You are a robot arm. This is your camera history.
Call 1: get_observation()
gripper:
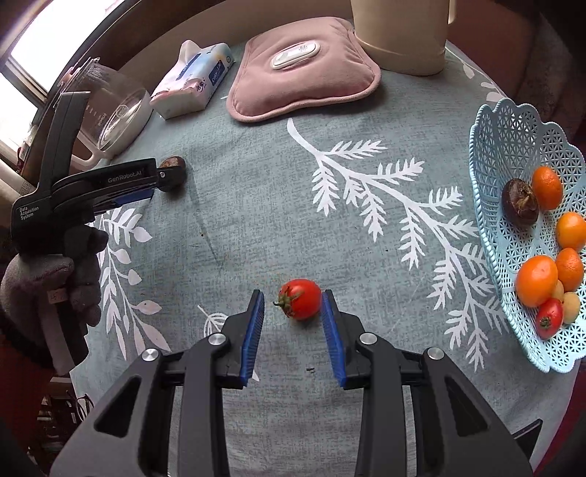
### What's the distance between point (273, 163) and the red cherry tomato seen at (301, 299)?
12.2 cm

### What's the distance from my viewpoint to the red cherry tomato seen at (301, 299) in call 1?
12.9 cm

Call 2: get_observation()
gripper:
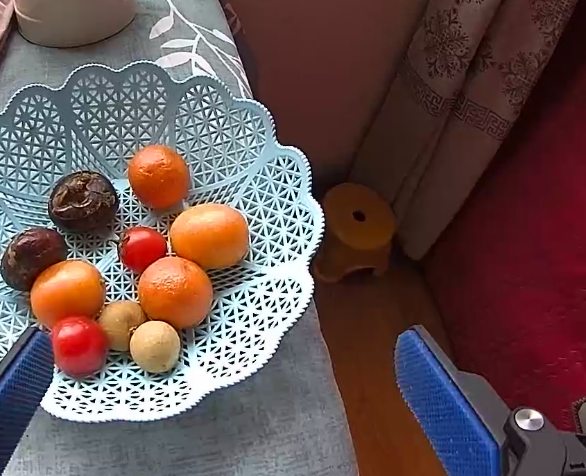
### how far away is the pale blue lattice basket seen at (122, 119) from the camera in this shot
26.1 cm

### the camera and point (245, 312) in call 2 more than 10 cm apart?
yes

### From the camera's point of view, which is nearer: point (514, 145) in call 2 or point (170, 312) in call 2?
point (170, 312) in call 2

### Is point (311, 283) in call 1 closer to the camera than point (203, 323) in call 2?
yes

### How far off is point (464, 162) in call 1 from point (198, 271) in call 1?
25.6 cm

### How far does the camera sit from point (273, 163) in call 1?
19.2 cm

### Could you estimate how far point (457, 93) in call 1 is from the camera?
16.2 cm

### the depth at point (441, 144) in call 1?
15.4 cm

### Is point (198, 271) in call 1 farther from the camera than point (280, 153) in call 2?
no

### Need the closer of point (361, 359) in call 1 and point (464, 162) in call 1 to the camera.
point (361, 359) in call 1

